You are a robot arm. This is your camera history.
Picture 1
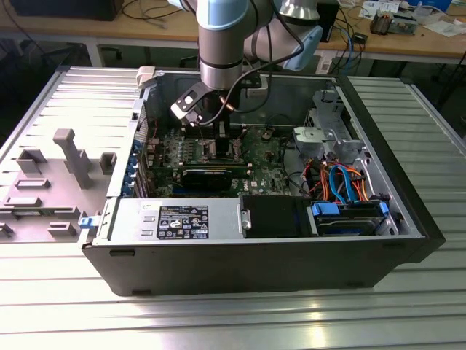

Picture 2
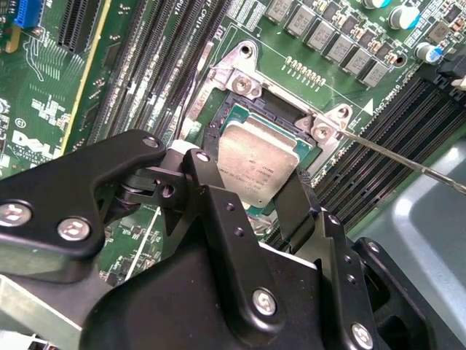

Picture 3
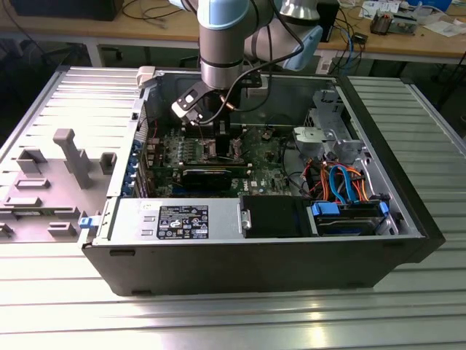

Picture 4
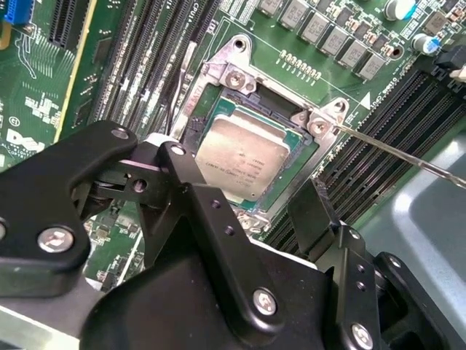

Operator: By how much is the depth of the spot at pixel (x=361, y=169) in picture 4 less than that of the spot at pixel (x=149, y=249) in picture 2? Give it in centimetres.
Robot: 4.0
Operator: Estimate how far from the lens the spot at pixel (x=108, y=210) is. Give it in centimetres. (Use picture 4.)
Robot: 17.6
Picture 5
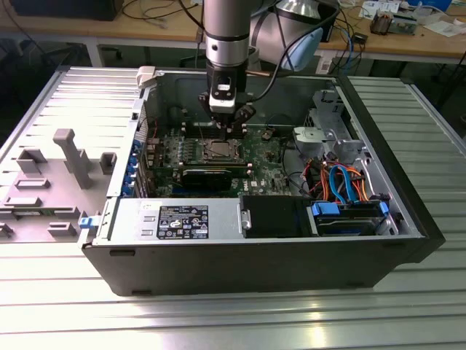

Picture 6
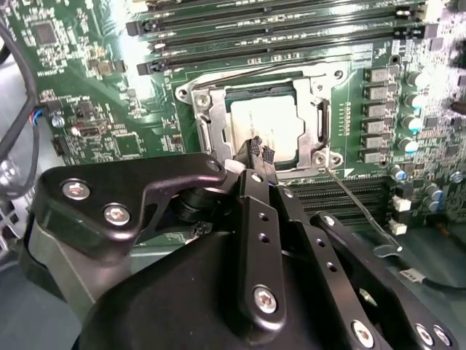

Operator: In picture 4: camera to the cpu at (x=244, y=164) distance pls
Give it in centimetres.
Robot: 14.9
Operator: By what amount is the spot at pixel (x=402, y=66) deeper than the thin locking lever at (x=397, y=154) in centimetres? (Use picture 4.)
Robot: 2.8
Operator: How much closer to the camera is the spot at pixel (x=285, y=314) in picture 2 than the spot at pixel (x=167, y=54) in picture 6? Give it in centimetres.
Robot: 10.4
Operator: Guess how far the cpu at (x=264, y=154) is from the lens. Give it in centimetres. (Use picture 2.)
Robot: 14.2
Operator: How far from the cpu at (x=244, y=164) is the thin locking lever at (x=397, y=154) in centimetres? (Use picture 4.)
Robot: 7.1
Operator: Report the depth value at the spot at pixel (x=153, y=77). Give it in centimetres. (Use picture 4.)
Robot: 13.2
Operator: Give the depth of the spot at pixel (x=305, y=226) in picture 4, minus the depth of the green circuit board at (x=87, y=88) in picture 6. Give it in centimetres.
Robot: -4.5
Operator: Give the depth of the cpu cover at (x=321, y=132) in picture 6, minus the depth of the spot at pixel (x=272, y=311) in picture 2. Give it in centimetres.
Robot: 12.1
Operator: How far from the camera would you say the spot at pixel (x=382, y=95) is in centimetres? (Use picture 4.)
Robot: 13.8
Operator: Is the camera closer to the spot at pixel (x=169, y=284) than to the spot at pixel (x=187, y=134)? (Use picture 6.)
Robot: yes
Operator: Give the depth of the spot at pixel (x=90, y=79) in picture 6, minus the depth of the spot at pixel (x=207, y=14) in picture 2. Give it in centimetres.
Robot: 5.8
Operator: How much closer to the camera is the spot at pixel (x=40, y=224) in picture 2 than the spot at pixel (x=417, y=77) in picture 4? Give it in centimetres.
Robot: 7.0
